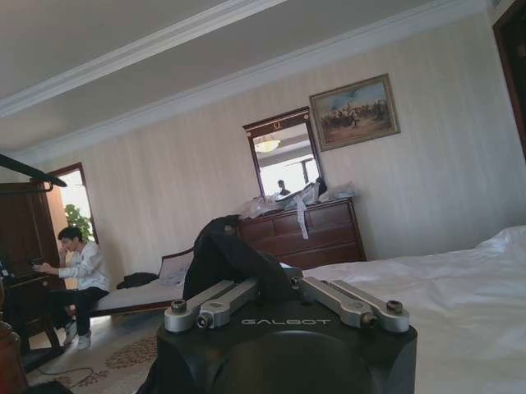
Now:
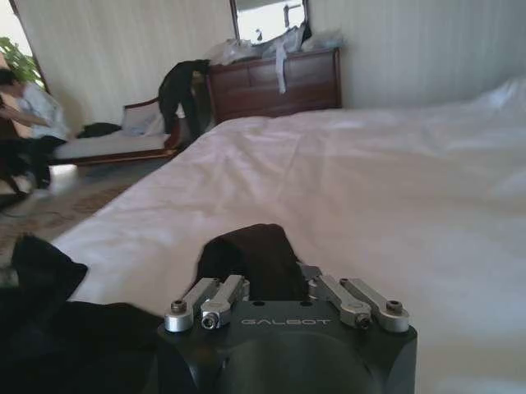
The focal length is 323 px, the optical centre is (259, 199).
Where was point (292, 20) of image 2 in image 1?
[309, 174]
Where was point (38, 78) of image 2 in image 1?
[91, 235]
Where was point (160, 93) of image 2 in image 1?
[196, 246]
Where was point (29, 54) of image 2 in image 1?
[88, 215]
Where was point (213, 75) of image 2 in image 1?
[242, 228]
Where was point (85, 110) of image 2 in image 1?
[128, 262]
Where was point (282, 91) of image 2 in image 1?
[305, 237]
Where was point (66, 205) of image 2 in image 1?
[100, 359]
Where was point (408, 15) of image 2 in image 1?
[408, 167]
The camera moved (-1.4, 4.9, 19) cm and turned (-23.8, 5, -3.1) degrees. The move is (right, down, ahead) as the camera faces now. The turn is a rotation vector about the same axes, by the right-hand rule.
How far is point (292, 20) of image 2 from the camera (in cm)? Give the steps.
Match in image 1: (309, 174)
Lens distortion: small
With the camera's turn undone = (309, 174) rotated by (23.8, -5, 3.1) degrees = (290, 29)
Parallax in y = 29 - 20 = 9 px, too small to triangulate
Estimated depth ≈ 291.6 cm
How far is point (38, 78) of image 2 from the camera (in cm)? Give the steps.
Match in image 1: (91, 235)
Lens distortion: small
With the camera's turn undone = (91, 235) rotated by (23.8, -5, 3.1) degrees = (46, 84)
Parallax in x = 46 - 38 = 8 px, too small to triangulate
Estimated depth ≈ 380.2 cm
